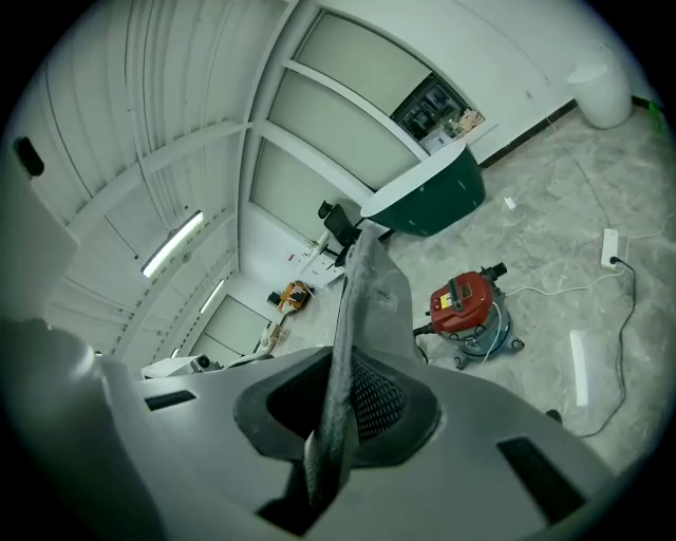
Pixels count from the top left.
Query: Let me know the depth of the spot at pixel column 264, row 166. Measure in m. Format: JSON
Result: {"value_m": 2.37}
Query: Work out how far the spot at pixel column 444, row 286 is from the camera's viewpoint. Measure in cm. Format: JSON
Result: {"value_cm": 63}
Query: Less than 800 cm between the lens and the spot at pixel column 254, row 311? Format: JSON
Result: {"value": true}
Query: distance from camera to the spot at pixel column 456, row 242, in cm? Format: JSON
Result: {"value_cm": 120}
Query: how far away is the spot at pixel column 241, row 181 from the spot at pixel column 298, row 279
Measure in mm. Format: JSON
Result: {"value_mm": 2941}
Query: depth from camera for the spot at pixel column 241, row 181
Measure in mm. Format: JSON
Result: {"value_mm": 2586}
